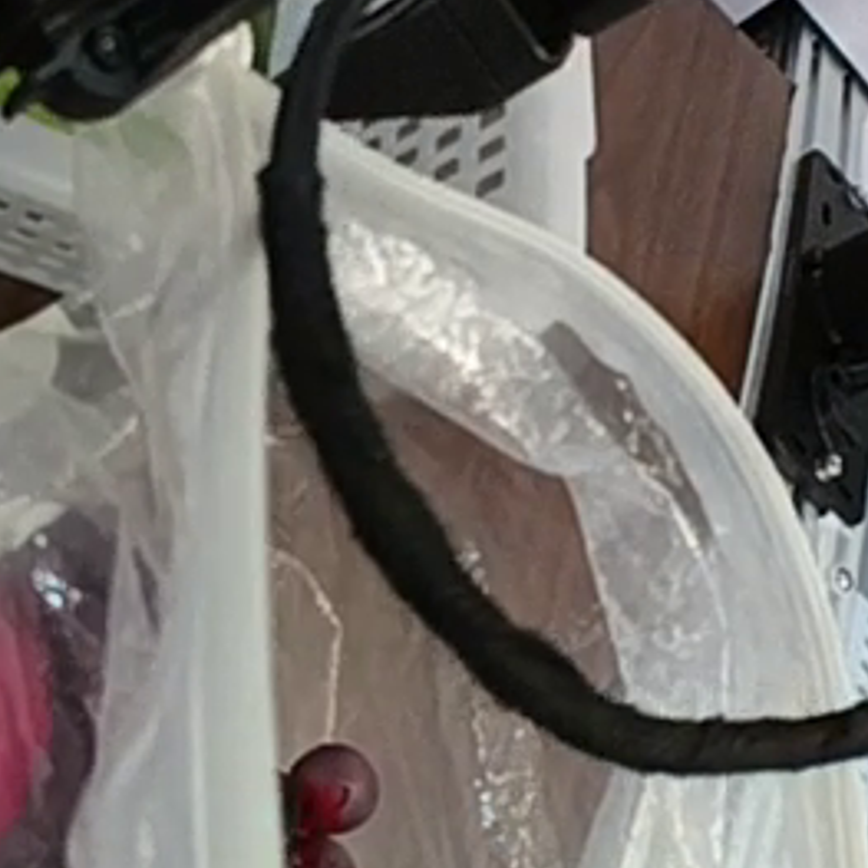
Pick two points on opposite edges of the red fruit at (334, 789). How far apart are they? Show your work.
True span ≈ 1.9 cm
Edges: (331, 747), (338, 833)
Span in the image = √((338 - 331)² + (833 - 747)²) = 86 px
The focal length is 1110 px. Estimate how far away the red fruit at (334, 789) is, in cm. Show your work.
Depth = focal length · true span / span in the image = 1110 · 1.9 / 86 = 24.5 cm
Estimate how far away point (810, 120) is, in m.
0.54
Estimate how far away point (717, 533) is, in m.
0.16
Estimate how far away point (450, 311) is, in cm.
16.3
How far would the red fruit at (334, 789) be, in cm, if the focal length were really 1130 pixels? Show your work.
Depth = focal length · true span / span in the image = 1130 · 1.9 / 86 = 25.0 cm
